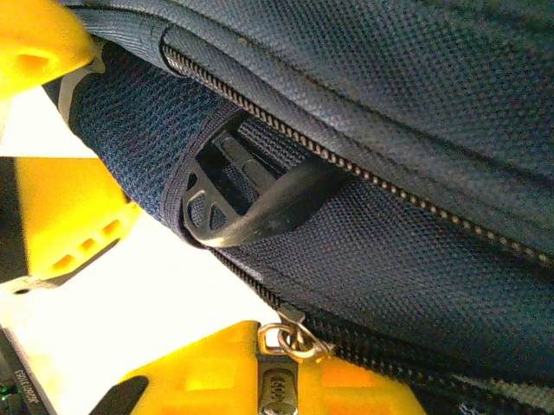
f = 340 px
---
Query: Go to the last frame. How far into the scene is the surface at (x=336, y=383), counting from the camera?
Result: 6.5 centimetres
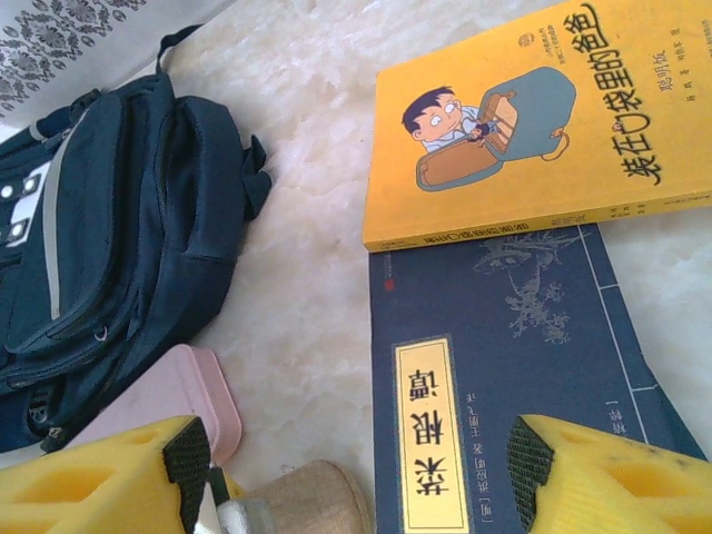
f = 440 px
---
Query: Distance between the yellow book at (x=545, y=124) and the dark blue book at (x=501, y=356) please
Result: 13.5 centimetres
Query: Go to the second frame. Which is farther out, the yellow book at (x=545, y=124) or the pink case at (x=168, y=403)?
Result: the pink case
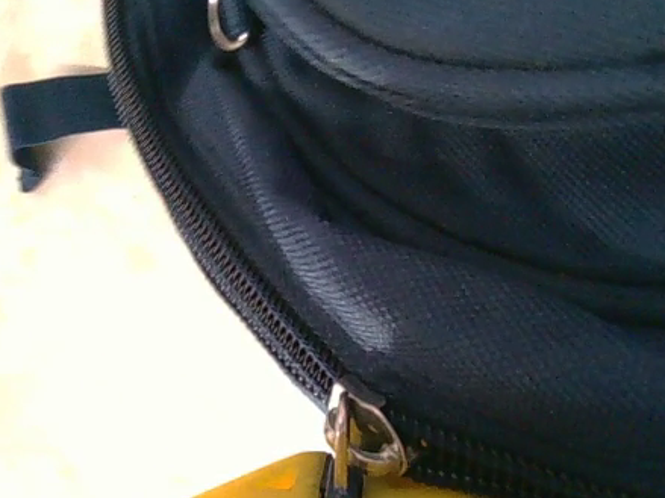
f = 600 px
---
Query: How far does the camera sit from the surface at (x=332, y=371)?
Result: 9.4 centimetres
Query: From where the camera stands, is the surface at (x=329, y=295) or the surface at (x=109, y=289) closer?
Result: the surface at (x=329, y=295)
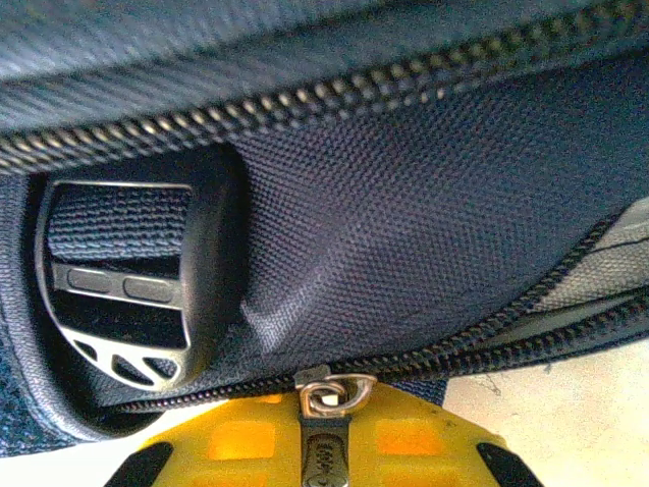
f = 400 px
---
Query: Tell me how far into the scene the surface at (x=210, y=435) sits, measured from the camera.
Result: 6.6 centimetres
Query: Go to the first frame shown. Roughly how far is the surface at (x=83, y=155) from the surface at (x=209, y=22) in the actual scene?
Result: 26.0 centimetres
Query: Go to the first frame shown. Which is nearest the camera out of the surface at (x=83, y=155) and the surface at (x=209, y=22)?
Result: the surface at (x=209, y=22)
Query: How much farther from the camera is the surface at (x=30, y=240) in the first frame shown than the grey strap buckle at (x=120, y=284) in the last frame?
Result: 7.4 centimetres
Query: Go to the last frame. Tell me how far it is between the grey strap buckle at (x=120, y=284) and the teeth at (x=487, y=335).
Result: 6.0 centimetres
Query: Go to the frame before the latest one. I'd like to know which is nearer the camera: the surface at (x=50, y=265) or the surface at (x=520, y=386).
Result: the surface at (x=520, y=386)
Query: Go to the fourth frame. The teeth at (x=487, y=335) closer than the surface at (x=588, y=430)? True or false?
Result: true
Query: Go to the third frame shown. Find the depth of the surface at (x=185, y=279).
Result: 20.2 centimetres
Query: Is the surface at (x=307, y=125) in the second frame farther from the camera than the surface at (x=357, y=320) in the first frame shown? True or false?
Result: true
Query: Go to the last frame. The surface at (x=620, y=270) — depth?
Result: 6.3 centimetres
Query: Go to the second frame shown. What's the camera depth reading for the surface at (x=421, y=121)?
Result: 29.3 centimetres
